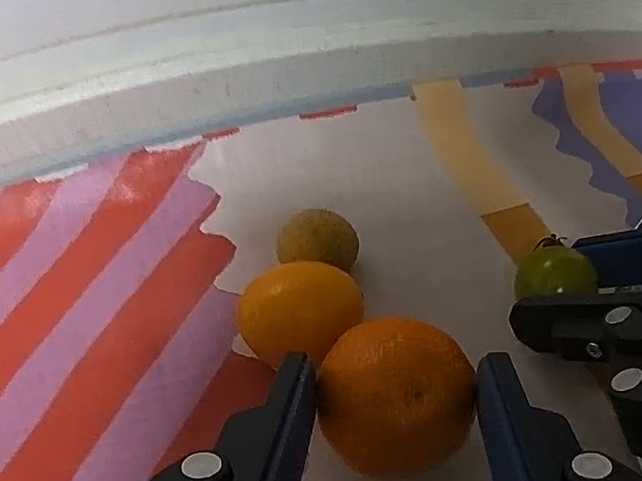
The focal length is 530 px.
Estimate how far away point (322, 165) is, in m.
0.218
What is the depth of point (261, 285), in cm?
14.9
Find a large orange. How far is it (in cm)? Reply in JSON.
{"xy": [394, 379], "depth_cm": 11.7}
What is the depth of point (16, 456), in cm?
12.4
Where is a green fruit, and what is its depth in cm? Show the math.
Position in the image: (553, 270)
Edges: (517, 270), (592, 263)
Size in the image = sqrt((592 - 517)**2 + (270 - 263)**2) = 75 px
Real size ~ 2.5 cm
Distance = focal length * real size / size in the image = 530 * 2.5 / 75 = 17.7 cm
